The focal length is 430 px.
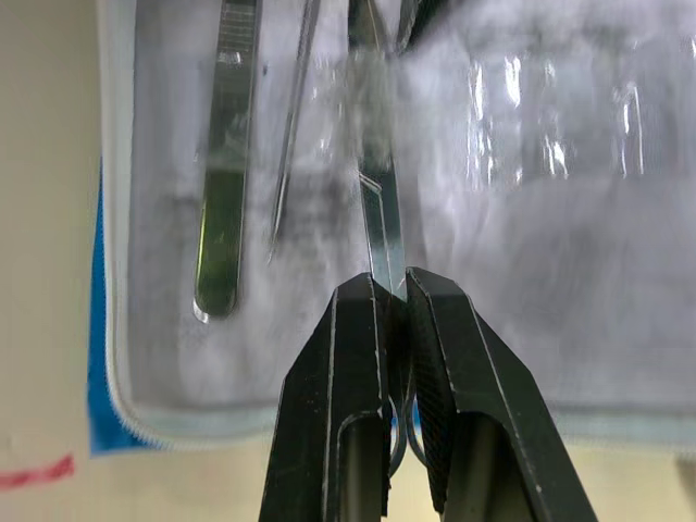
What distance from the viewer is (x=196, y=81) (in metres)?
0.116

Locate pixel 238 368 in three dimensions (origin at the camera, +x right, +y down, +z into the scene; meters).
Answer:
(-0.028, 0.029, 0.110)

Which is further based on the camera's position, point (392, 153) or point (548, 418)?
point (392, 153)

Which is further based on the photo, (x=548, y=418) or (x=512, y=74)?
(x=512, y=74)

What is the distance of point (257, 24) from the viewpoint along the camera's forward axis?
11.8 centimetres

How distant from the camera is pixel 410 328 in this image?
0.276 feet

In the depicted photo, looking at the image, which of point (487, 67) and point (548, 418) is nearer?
point (548, 418)

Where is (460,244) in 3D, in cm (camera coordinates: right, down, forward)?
(3.2, -0.4, 11.8)

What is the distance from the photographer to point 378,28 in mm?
120

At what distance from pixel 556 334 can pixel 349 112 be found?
0.082 meters

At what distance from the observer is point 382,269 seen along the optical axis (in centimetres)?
10.1

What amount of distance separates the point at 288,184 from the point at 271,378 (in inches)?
2.05

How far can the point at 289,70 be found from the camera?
0.118 meters

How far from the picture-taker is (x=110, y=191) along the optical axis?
109mm

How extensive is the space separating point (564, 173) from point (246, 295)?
9.4 cm

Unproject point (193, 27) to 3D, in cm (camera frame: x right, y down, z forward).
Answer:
(-4.3, -6.4, 11.7)

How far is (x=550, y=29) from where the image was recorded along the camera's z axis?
4.81 inches

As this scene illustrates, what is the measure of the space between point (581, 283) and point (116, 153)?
5.04 inches

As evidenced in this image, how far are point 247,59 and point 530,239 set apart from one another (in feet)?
0.304

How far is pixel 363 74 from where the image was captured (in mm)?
119

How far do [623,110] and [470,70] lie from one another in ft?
0.149
